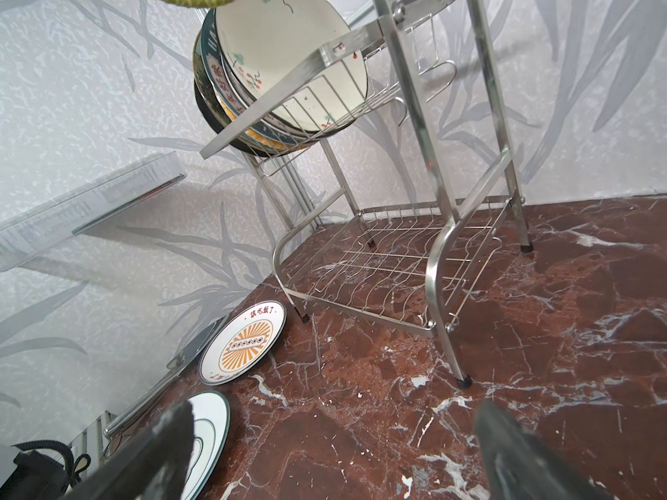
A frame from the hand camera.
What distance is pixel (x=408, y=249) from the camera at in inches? Estimated at 23.0 in.
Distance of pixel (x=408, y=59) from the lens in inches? Somewhere near 8.7 in.
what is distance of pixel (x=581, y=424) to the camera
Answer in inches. That's 9.5 in.
